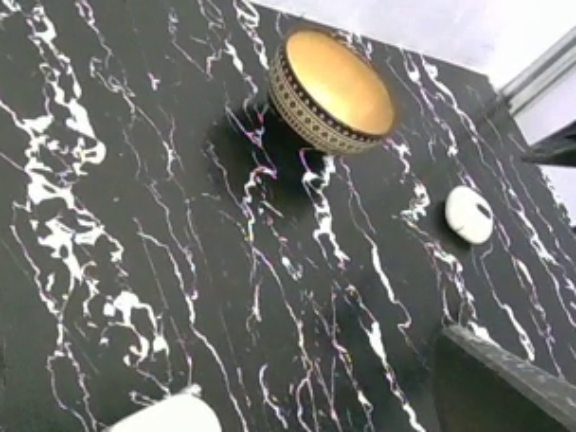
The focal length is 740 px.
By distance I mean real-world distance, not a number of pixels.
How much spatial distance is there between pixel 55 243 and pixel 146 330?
7.1cm

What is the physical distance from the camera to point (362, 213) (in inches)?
23.60

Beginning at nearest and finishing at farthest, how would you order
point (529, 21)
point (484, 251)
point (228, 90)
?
point (228, 90) < point (484, 251) < point (529, 21)

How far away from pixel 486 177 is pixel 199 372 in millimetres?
453

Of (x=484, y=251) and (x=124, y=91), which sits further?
(x=484, y=251)

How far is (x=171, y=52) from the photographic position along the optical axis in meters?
0.57

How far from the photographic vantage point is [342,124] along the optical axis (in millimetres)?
542

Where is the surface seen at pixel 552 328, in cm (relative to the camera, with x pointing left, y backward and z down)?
(-23.2, -67.0, 10.1)

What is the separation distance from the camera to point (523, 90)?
954 millimetres

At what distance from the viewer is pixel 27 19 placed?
1.627ft

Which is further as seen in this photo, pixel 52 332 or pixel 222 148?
pixel 222 148

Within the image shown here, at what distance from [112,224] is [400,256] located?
0.25m

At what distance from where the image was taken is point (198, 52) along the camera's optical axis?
1.944 ft

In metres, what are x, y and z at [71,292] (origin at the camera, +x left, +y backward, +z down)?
(0.118, -0.392, 0.042)

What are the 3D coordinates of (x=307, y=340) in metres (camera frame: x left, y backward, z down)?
(-0.012, -0.479, 0.081)

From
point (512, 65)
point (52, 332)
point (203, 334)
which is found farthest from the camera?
point (512, 65)

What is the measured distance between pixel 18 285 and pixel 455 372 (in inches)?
11.52

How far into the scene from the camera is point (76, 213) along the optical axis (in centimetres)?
42.5

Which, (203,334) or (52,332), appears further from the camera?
(203,334)

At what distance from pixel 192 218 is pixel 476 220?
28.7 cm

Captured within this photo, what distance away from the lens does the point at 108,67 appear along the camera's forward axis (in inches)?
20.43

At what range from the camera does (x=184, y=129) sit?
0.53 metres

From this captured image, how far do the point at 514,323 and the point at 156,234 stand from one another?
340mm
